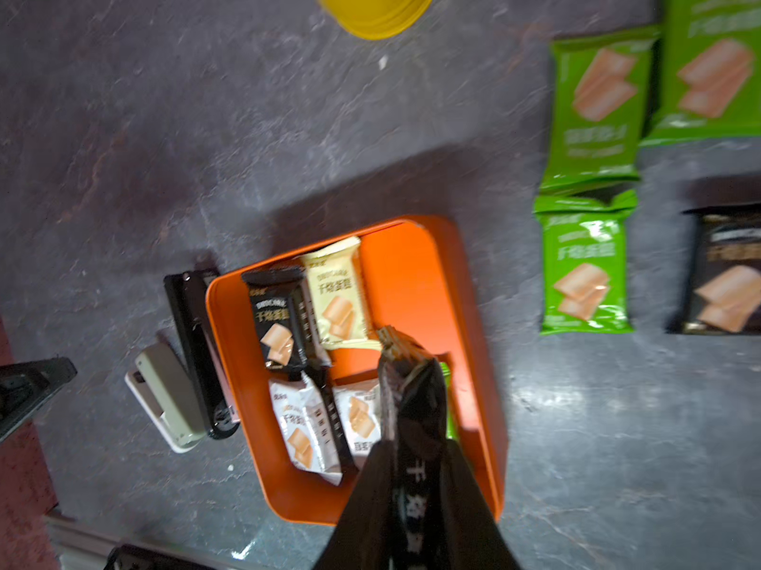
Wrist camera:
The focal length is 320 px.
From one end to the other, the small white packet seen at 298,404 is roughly 7.6 centimeters.
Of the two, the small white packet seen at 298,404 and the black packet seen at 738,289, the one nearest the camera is the black packet.
